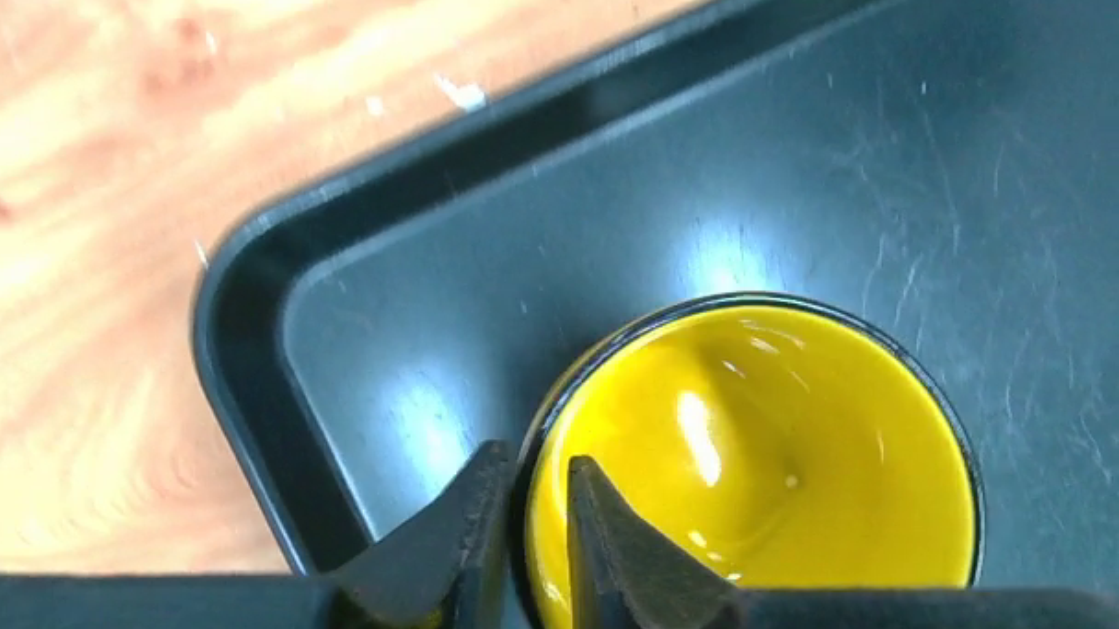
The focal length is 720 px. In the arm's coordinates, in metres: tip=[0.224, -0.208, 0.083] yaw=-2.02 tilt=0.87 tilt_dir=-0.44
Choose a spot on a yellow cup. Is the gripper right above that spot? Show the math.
Yellow cup: pixel (764, 427)
Going straight down, the gripper lands at: (542, 440)
Offset right in the picture ≈ 0.057 m
Offset up in the picture ≈ 0.008 m
Picture right, in the arm's axes = (cos(yaw), sin(yaw)) = (cos(-2.02), sin(-2.02)) = (-0.434, -0.901)
Picture up, in the arm's axes = (-sin(yaw), cos(yaw)) = (0.901, -0.434)
Move = offset right × picture right + offset up × picture up = 0.057 × (-0.434, -0.901) + 0.008 × (0.901, -0.434) = (-0.018, -0.055) m
Target = tip + move = (0.224, -0.208) + (-0.018, -0.055) = (0.206, -0.263) m
Distance to move = √((-0.018)² + (-0.055)²) = 0.058 m
Lined up (within 0.02 m)? 0.058 ≥ 0.02, so no
